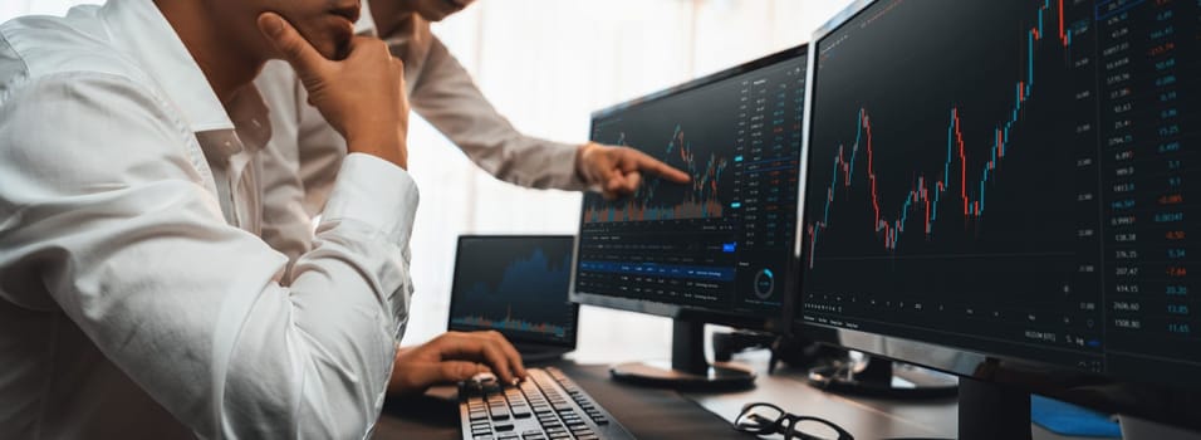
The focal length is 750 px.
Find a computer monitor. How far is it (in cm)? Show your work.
Pixel: (705, 214)
Edges: (647, 380), (753, 60)
Span in the image = sqrt((753 - 647)^2 + (380 - 60)^2) = 337 px
True span: about 45.7 cm
Depth = focal length * true span / span in the image = 750 * 45.7 / 337 = 101.7 cm
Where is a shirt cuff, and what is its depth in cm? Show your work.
Pixel: (374, 196)
Edges: (338, 175), (412, 218)
Span in the image = sqrt((412 - 338)^2 + (218 - 175)^2) = 86 px
True span: about 8.1 cm
Depth = focal length * true span / span in the image = 750 * 8.1 / 86 = 70.6 cm
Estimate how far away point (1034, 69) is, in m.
0.583
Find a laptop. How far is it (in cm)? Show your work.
Pixel: (516, 292)
Edges: (457, 249), (574, 335)
Span in the image = sqrt((574 - 457)^2 + (335 - 249)^2) = 145 px
True span: about 27.3 cm
Depth = focal length * true span / span in the image = 750 * 27.3 / 145 = 141.2 cm
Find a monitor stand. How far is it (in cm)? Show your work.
Pixel: (880, 381)
Edges: (809, 375), (957, 389)
Span in the image = sqrt((957 - 809)^2 + (389 - 375)^2) = 149 px
True span: about 21.6 cm
Depth = focal length * true span / span in the image = 750 * 21.6 / 149 = 108.7 cm
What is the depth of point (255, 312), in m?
0.575
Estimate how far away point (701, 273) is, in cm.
99.6
